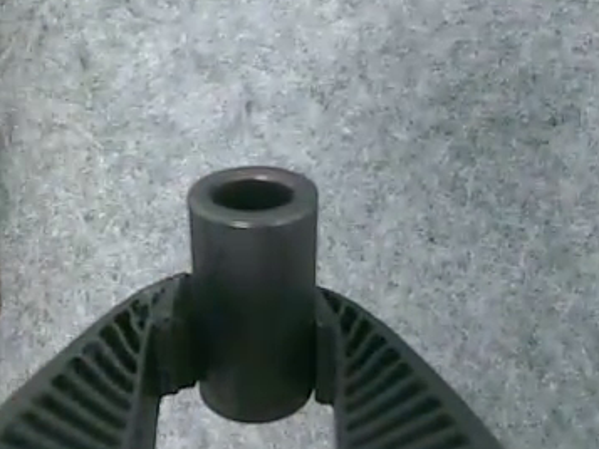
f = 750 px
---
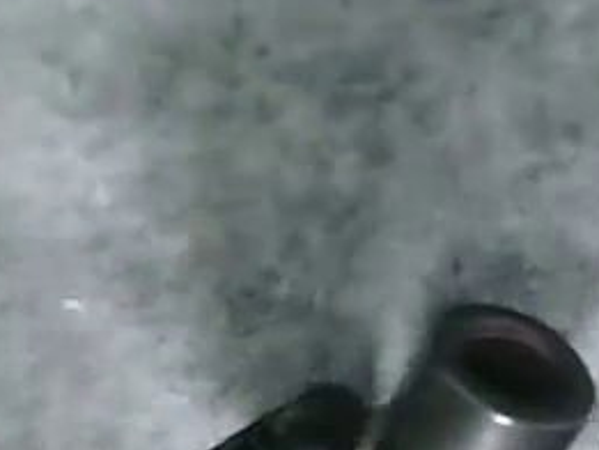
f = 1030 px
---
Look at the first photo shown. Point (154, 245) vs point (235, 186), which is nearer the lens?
Point (235, 186), it seems.
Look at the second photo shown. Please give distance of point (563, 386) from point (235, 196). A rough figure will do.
They're about 4 centimeters apart.
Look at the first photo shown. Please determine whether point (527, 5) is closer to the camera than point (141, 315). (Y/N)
N
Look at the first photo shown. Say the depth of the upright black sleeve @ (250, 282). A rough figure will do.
12 centimeters or so.
